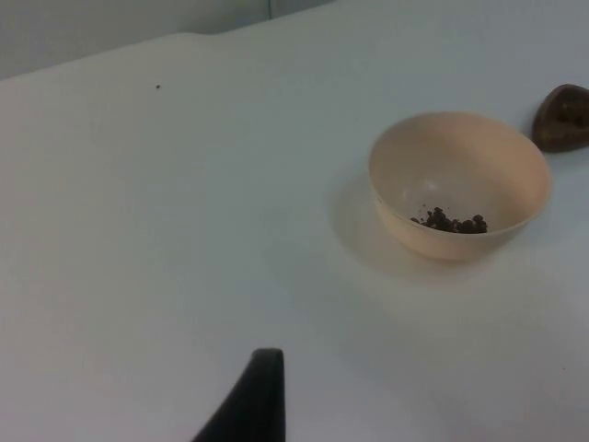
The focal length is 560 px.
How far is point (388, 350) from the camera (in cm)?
43.4
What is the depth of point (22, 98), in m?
0.65
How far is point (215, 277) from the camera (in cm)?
48.0
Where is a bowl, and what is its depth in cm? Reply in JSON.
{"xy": [467, 165], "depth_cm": 52.4}
